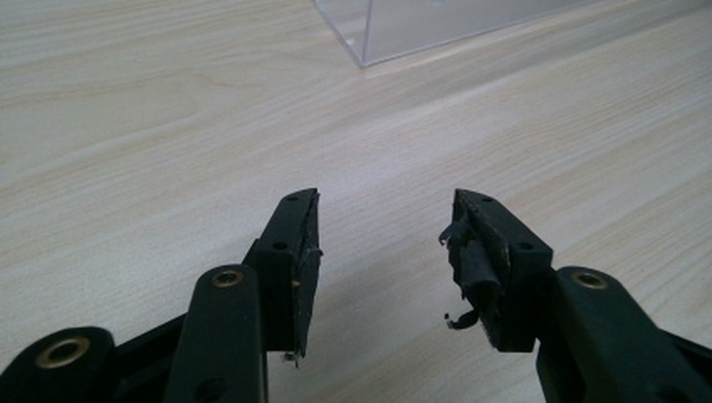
Operator: If I'm looking through this camera, how far away is the rack at (403,26)?
[A] 34.5 cm
[B] 17.2 cm
[C] 69.2 cm
[D] 8.6 cm
Robot: B
Operator: If you stretched a string from the point at (215,94) straight to the rack at (403,26), how long would it be?
[A] 38.7 cm
[B] 19.1 cm
[C] 9.4 cm
[D] 78.4 cm
Robot: C
Operator: the depth at the point at (76,198)?
[A] 13.9 cm
[B] 7.1 cm
Robot: A
